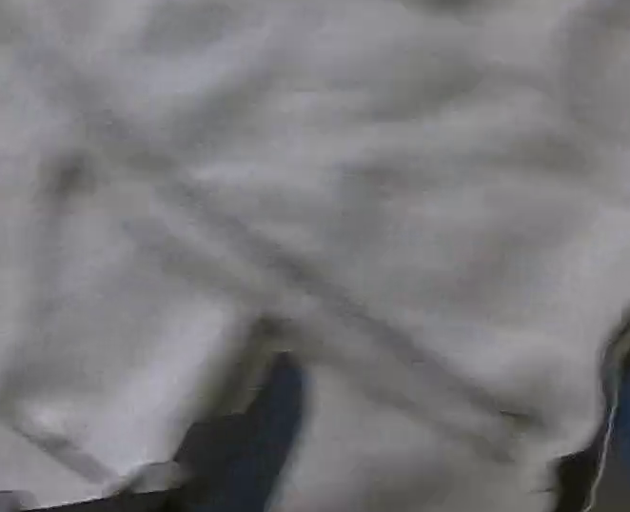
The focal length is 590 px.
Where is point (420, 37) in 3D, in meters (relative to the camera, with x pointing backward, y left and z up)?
(-0.165, -0.030, 0.066)

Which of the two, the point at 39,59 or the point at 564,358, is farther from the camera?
the point at 39,59

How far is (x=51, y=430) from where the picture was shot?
0.17 meters

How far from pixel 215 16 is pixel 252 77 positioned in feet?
0.09

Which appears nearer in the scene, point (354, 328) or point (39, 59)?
point (354, 328)

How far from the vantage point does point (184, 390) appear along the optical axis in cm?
16.7

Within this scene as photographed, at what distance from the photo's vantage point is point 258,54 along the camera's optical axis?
0.577 feet

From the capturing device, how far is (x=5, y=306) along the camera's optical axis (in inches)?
7.20

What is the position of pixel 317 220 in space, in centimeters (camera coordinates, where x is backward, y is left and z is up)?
(-16.5, -0.1, 1.0)

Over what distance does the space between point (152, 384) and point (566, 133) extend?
144mm

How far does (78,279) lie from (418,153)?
0.12 metres

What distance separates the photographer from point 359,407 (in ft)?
0.52

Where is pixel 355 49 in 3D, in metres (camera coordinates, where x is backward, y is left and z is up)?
(-0.169, -0.011, 0.062)

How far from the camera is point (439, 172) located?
0.16 meters

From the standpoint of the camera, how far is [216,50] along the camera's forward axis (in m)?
0.18

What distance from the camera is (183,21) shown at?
184 millimetres

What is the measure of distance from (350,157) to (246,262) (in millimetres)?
43

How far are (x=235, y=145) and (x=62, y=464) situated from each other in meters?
0.12

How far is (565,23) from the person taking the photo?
0.16 metres

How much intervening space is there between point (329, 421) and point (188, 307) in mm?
52
